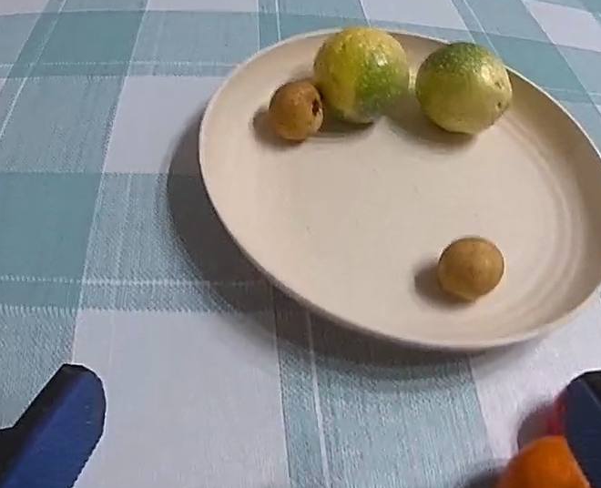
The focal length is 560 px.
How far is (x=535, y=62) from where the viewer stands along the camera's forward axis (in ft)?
1.17

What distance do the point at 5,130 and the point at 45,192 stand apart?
5.5cm

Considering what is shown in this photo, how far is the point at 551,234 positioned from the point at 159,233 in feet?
0.59

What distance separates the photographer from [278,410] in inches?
7.49

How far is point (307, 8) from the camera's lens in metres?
0.36

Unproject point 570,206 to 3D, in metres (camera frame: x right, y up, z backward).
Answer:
(0.135, 0.018, -0.258)

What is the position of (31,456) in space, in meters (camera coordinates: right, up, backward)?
(-0.047, -0.037, -0.084)

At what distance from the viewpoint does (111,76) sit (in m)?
0.29

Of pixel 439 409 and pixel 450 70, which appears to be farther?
pixel 450 70

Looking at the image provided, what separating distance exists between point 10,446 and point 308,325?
14.0 centimetres

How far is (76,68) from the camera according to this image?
11.54 inches

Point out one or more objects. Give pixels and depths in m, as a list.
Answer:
- cream plate (367,205): 0.249 m

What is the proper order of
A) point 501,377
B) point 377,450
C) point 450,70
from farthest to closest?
point 450,70, point 501,377, point 377,450

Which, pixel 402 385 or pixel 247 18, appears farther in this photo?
pixel 247 18

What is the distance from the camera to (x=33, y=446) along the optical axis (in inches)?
3.35

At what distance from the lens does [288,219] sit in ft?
0.78

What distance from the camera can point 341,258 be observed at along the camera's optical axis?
22.9 centimetres

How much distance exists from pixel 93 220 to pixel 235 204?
0.208ft
